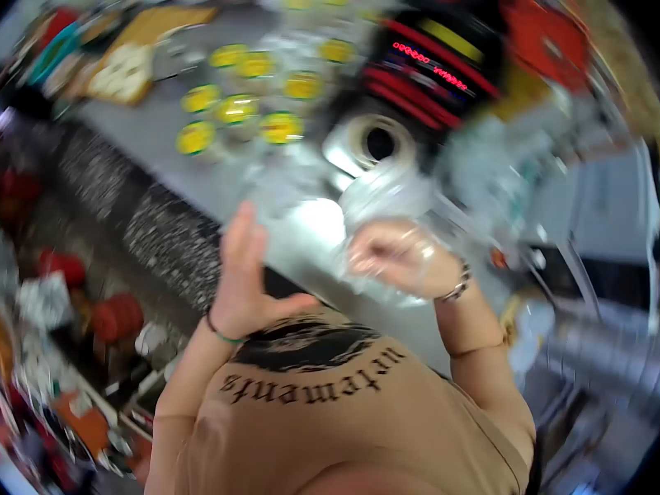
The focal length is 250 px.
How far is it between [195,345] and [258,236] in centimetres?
17.7

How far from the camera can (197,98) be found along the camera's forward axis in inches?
17.79

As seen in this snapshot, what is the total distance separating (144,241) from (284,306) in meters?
1.555

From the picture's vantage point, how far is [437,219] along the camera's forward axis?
64.4cm

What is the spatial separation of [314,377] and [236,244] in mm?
148

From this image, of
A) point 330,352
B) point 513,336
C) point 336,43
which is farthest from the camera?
point 513,336

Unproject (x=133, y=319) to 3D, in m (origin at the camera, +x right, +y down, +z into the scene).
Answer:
(-1.213, 0.444, 1.182)

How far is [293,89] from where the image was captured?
0.470 m

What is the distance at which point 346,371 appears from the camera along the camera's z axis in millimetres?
234

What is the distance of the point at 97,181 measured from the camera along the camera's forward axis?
118.7 cm

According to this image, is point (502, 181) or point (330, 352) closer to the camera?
point (330, 352)

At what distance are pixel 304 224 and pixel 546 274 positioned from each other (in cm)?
80.4

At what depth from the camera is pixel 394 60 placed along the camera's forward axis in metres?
0.305

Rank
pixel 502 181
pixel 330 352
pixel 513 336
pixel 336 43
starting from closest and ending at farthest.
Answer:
pixel 330 352
pixel 336 43
pixel 502 181
pixel 513 336

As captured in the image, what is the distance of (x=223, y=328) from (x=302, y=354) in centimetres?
9.3

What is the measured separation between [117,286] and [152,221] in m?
0.507

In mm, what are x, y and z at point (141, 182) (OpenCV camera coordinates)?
(-1229, -438, 1291)

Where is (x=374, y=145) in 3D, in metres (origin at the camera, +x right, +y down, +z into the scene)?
(0.129, -0.293, 0.681)

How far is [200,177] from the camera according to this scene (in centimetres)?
60.5

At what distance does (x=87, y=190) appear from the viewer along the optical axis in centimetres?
114.8

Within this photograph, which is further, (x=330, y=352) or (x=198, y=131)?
(x=198, y=131)

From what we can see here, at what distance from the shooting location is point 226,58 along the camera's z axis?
42.2 cm
